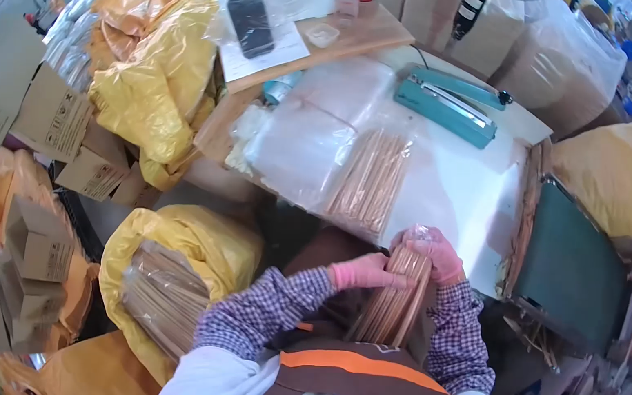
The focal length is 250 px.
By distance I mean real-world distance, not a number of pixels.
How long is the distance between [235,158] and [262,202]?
1.253ft

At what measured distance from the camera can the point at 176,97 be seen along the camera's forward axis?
60.6cm

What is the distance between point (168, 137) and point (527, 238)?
1032 millimetres

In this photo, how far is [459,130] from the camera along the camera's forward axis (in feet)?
2.004

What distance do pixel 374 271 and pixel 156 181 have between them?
2.437 feet

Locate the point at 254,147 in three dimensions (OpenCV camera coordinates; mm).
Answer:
(-156, -125, 613)

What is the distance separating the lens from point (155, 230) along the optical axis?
1.396 ft

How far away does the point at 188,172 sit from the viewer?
0.824 m

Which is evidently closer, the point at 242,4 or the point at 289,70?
the point at 242,4

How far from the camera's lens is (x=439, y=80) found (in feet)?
1.858

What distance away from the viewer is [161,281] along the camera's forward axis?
0.494m

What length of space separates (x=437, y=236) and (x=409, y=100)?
0.426 m

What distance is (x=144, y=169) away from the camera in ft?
2.454

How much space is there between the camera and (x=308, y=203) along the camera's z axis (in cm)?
58.4

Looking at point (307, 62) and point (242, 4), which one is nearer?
point (242, 4)

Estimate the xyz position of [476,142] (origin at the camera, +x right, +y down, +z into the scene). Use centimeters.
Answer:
(45.9, -15.1, 60.2)

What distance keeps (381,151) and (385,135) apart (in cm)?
5.3

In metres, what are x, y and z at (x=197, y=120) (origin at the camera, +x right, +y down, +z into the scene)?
(-0.361, -0.228, 0.682)

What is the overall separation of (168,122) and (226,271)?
1.408ft

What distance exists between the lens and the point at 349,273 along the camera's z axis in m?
0.395

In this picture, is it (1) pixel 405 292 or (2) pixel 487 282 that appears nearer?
(1) pixel 405 292
